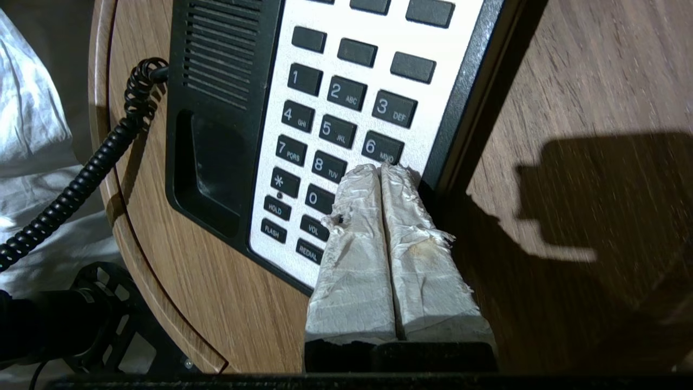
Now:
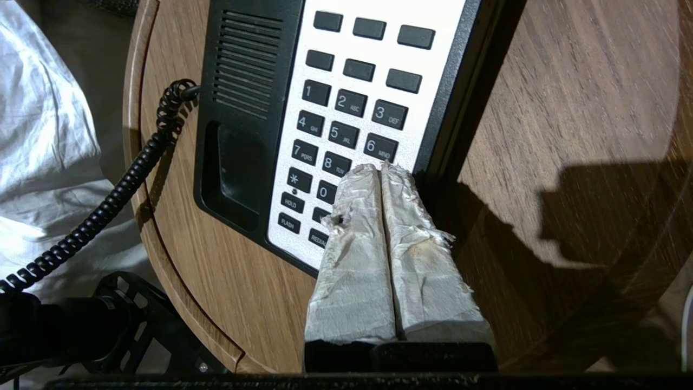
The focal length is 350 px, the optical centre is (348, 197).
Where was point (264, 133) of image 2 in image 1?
[243, 126]
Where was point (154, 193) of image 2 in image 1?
[126, 184]
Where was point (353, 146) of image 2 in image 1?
[349, 146]
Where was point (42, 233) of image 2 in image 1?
[11, 223]
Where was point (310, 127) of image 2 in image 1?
[297, 120]
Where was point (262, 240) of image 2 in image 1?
[244, 248]
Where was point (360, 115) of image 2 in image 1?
[358, 108]
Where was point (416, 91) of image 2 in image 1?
[427, 81]
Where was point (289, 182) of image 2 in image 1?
[273, 184]
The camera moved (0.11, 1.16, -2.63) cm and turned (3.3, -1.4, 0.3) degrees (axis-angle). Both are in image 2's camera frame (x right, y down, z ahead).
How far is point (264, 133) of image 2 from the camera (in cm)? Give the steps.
In image 1: (243, 126)
Lens distortion: small
Without the rotation = (243, 126) rotated by (-3.3, 1.4, -0.3) degrees = (253, 148)
Disparity in y = 148 - 133 = 15 px
Pixels from centre = 148 - 197 = -49 px
Depth = (focal length · move down - pixels from centre · move ahead) / disparity = (350 · 1.16 - (-49) · (-2.63)) / 15 = (406 - 128.87) / 15 = 277.13 / 15 = 18.5 cm
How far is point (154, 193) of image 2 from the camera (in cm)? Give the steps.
In image 1: (126, 184)
Lens distortion: small
Without the rotation = (126, 184) rotated by (-3.3, 1.4, -0.3) degrees = (138, 205)
Disparity in x = 138 - 154 = -16 px
Pixels from centre = 138 - 348 = -210 px
Depth = (focal length · move right - pixels from centre · move ahead) / disparity = (350 · 0.11 - (-210) · (-2.63)) / (-16) = (38.5 - 552.3) / (-16) = -513.8 / (-16) = 32.1 cm
